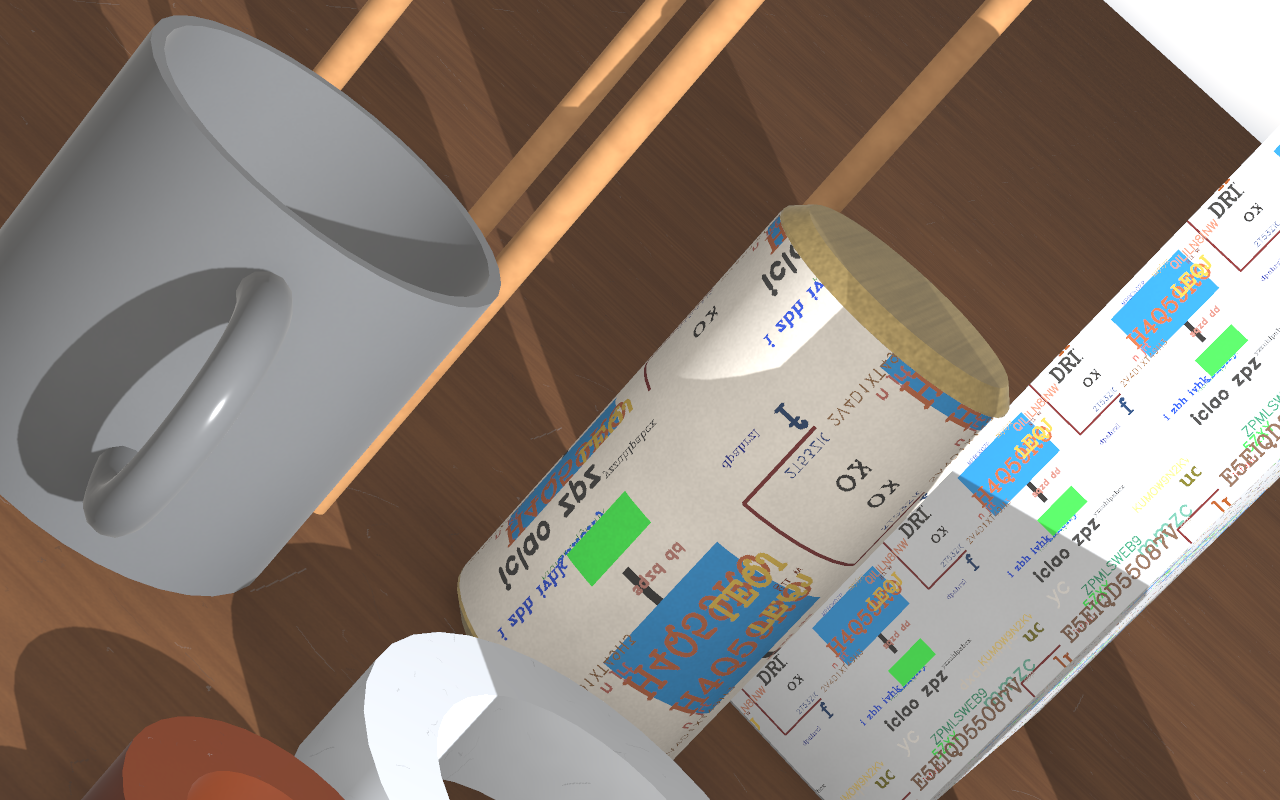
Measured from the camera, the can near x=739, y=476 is 48.9 cm away.
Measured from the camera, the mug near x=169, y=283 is 41.9 cm away.
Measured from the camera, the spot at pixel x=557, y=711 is 46.9 cm away.
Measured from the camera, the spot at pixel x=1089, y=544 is 56.2 cm away.
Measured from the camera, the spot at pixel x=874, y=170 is 54.5 cm away.
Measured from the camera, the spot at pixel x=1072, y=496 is 56.3 cm away.
